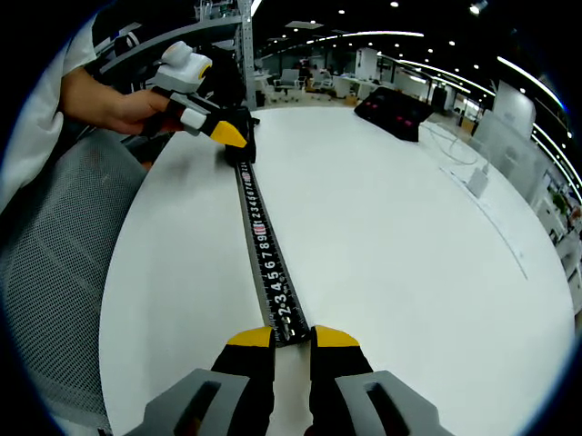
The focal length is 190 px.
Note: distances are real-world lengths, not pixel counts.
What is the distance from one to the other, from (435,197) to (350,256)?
0.177m

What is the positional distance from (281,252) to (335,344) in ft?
0.328

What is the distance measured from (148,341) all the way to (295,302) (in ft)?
0.419

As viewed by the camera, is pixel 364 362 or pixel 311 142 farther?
pixel 311 142

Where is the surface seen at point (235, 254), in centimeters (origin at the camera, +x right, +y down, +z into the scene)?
(-5.0, 2.1, 16.6)

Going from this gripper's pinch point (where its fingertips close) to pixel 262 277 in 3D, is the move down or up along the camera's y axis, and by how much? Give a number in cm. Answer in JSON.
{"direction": "up", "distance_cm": 2.6}

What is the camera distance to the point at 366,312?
0.419 feet

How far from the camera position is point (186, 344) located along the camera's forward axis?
0.109 meters

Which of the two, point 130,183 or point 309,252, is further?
point 130,183

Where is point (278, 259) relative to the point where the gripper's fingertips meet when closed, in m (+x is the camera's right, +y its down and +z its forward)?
(-0.015, -0.038, 0.033)

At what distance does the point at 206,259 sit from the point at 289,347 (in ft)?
0.338

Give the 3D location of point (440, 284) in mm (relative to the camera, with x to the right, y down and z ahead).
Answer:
(138, 50, 135)

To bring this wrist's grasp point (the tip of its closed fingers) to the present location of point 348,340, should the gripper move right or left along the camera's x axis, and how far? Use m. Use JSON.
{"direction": "right", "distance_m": 0.024}

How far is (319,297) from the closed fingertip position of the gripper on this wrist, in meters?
0.023

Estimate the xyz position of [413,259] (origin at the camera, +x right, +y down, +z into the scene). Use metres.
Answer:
(0.113, 0.027, 0.155)

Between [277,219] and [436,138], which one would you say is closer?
[277,219]

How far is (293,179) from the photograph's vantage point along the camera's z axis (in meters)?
0.249

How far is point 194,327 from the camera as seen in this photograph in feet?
0.390

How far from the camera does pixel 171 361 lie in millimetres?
98

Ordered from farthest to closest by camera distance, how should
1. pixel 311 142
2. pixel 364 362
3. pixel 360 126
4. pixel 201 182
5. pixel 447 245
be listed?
pixel 360 126
pixel 311 142
pixel 201 182
pixel 447 245
pixel 364 362

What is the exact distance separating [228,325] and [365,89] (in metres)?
4.521

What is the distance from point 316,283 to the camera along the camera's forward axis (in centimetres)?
14.5

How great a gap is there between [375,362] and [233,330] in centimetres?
10.3

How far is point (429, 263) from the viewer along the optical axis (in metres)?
0.150

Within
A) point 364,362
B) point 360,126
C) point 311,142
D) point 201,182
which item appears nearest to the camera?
point 364,362

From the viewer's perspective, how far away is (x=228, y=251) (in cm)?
16.8

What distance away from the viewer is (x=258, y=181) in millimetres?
250
